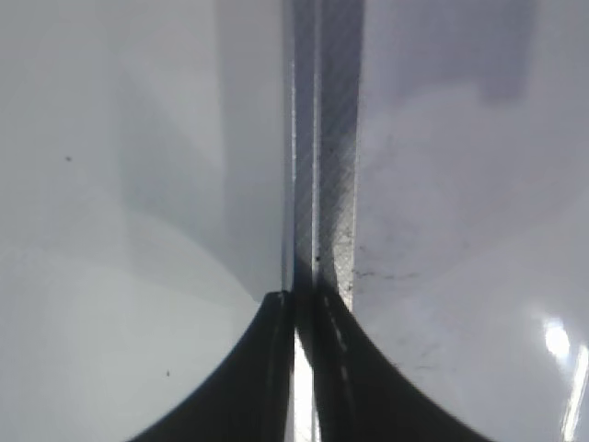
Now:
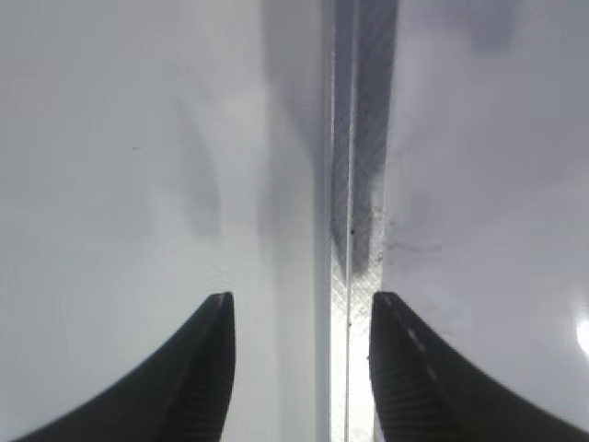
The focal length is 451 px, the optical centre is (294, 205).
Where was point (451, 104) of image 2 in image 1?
[425, 119]
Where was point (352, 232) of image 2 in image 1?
[317, 259]
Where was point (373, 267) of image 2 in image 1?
[342, 296]
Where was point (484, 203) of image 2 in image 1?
[461, 226]
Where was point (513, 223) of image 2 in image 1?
[493, 247]
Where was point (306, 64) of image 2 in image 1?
[263, 73]
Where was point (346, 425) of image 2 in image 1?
out of view
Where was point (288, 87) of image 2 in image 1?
[243, 98]
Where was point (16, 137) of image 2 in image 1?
out of view
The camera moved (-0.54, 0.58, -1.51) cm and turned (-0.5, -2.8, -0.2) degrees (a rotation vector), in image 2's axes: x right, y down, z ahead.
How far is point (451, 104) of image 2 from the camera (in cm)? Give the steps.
In image 1: (425, 119)
Lens distortion: small
Corrected for the turn = (425, 119) rotated by (0.5, 2.8, 0.2) degrees = (450, 114)
Disparity in y = 114 - 104 = 10 px
Pixels from centre = 114 - 205 = -91 px
Depth = (focal length * move down - pixels from centre * move ahead) / disparity = (451 * 0.58 - (-91) * (-1.51)) / 10 = (261.58 - 137.41) / 10 = 124.17 / 10 = 12.4 cm
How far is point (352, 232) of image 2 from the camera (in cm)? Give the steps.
In image 1: (317, 259)
Lens distortion: small
Corrected for the turn = (317, 259) rotated by (0.5, 2.8, 0.2) degrees = (339, 255)
Disparity in y = 255 - 232 = 23 px
Pixels from centre = 255 - 205 = 50 px
Depth = (focal length * move down - pixels from centre * move ahead) / disparity = (451 * 0.58 - 50 * (-1.51)) / 23 = (261.58 - (-75.5)) / 23 = 337.08 / 23 = 14.7 cm
